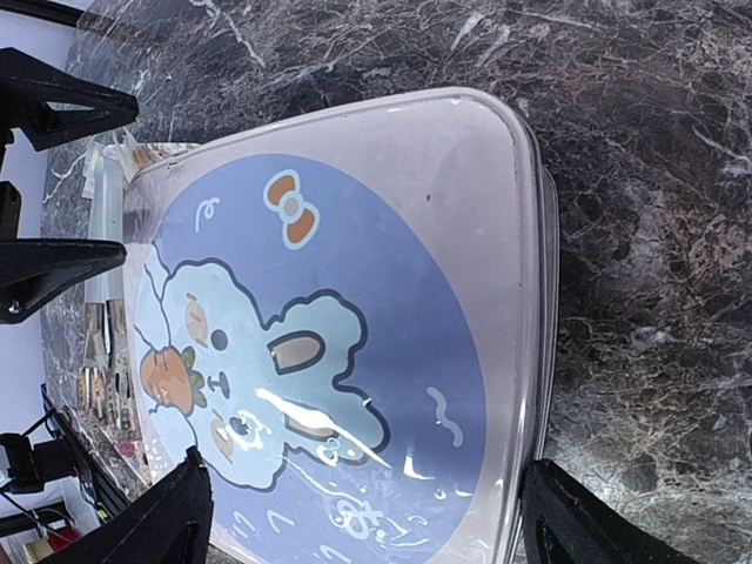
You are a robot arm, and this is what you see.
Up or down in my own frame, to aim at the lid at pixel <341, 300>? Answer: Up
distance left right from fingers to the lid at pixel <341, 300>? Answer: 0.7 cm left
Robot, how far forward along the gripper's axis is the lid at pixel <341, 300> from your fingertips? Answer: Approximately 3.4 cm
